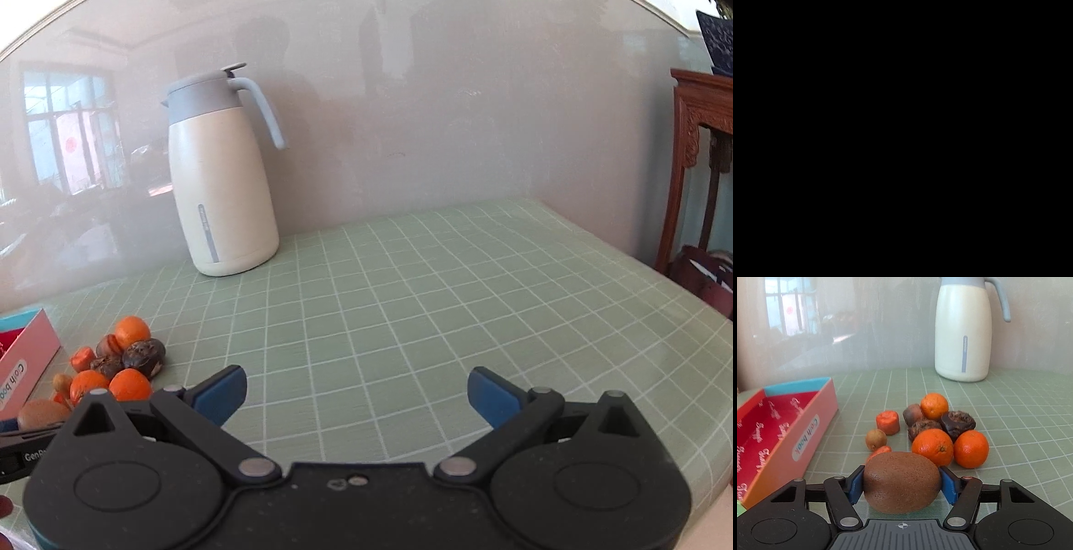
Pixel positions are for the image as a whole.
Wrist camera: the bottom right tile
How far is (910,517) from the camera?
0.140 metres

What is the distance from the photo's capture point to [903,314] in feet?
1.403

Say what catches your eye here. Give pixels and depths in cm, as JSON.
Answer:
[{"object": "kiwi", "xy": [901, 482], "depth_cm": 11.5}]

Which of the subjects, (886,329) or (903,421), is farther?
(886,329)

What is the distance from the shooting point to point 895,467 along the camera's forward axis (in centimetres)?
12.1

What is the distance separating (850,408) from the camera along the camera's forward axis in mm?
309

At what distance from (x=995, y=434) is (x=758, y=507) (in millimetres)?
262

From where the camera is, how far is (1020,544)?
3.9cm

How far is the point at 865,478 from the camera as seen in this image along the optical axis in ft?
0.398

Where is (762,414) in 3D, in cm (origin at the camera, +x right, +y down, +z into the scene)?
(-28.5, -0.3, 28.1)

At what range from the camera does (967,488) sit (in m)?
0.084

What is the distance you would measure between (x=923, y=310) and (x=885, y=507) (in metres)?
0.458

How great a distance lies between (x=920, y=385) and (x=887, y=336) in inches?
7.36

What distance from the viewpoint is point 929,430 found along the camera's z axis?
0.595 feet

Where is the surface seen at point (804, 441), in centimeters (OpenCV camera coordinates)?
(-12.0, 3.2, 19.2)

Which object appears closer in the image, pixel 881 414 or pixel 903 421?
pixel 881 414

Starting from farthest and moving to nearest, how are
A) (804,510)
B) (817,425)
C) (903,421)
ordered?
1. (903,421)
2. (817,425)
3. (804,510)

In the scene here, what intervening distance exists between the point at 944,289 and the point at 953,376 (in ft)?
0.634
